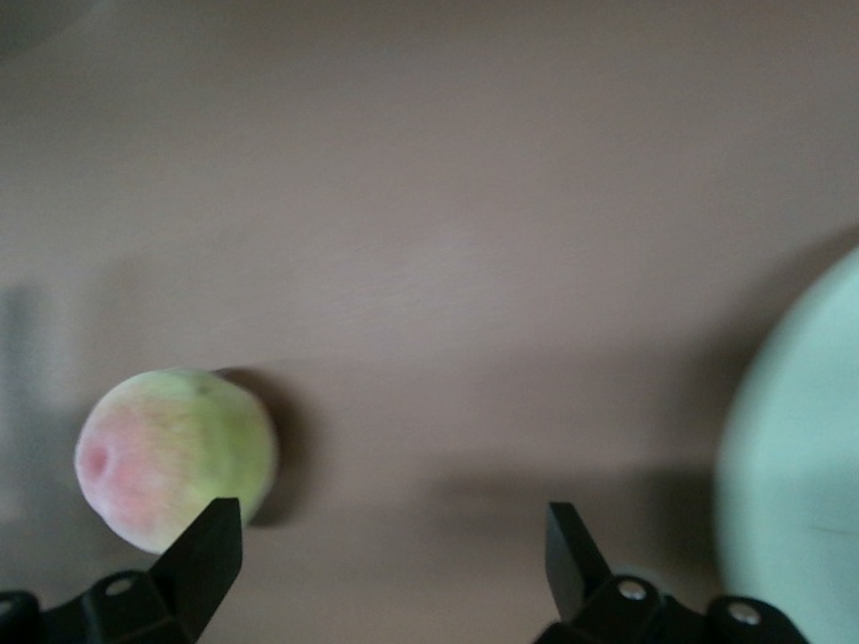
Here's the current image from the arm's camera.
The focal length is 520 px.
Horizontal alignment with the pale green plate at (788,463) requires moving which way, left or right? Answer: right
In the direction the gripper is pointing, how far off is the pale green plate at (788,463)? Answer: 1.5 centimeters
